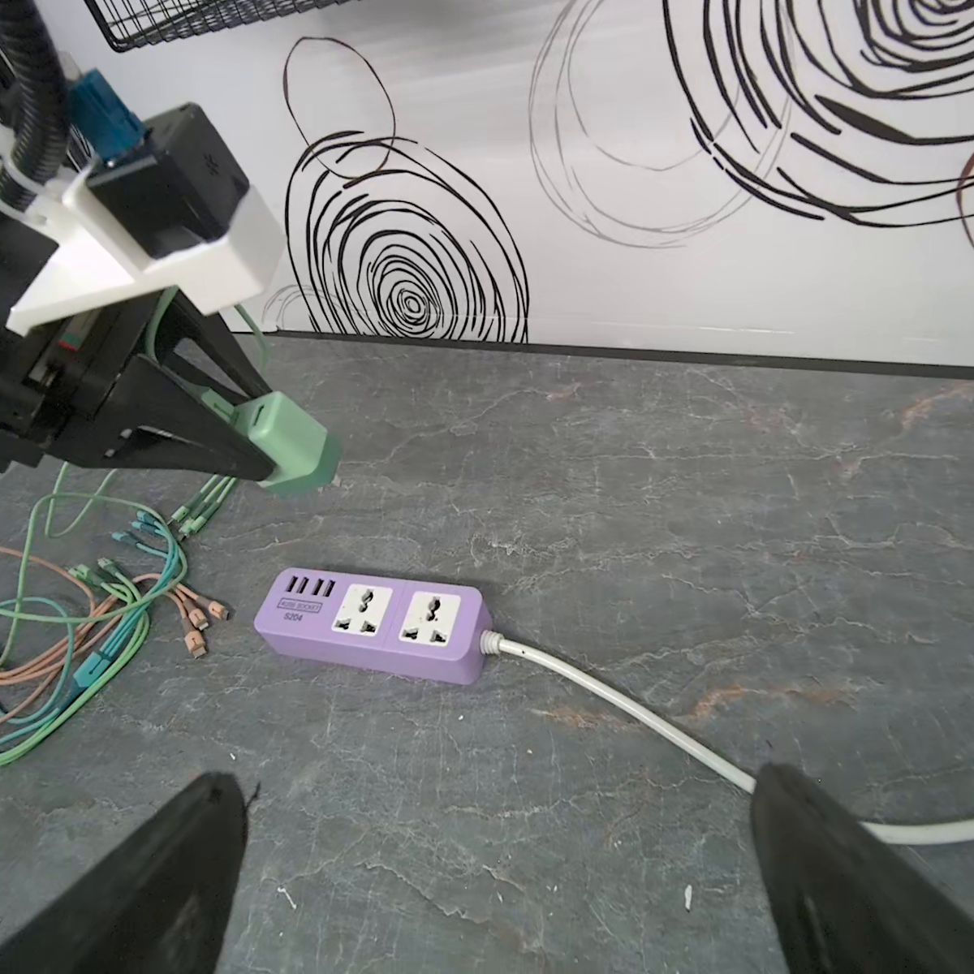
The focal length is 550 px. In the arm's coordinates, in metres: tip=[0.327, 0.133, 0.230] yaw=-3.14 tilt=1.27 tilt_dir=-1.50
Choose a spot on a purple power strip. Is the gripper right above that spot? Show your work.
Purple power strip: at (375, 629)
Where the gripper would land: (591, 965)
Gap right in the image ≈ -0.116 m
Gap up in the image ≈ 0.157 m
Image right, in the arm's axes = (cos(yaw), sin(yaw)) = (cos(-3.14), sin(-3.14)) = (-1.000, -0.002)
Image up, in the arm's axes = (-sin(yaw), cos(yaw)) = (0.002, -1.000)
Move = gap right · image right + gap up · image up = -0.116 · (-1.000, -0.002) + 0.157 · (0.002, -1.000) = (0.116, -0.157) m
Goal = tip + move = (0.327, 0.133) + (0.116, -0.157) = (0.443, -0.024) m
Distance to move = √(0.116² + (-0.157)²) = 0.195 m
Lined up (within 0.02 m)? 0.195 ≥ 0.02, so no
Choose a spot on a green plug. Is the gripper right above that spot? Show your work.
Green plug: at (295, 452)
Where the gripper would land: (591, 965)
Gap right in the image ≈ -0.105 m
Gap up in the image ≈ 0.163 m
Image right, in the arm's axes = (cos(yaw), sin(yaw)) = (cos(-3.14), sin(-3.14)) = (-1.000, -0.002)
Image up, in the arm's axes = (-sin(yaw), cos(yaw)) = (0.002, -1.000)
Move = gap right · image right + gap up · image up = -0.105 · (-1.000, -0.002) + 0.163 · (0.002, -1.000) = (0.105, -0.163) m
Goal = tip + move = (0.327, 0.133) + (0.105, -0.163) = (0.432, -0.030) m
Distance to move = √(0.105² + (-0.163)²) = 0.194 m
Lined up (within 0.02 m)? 0.194 ≥ 0.02, so no
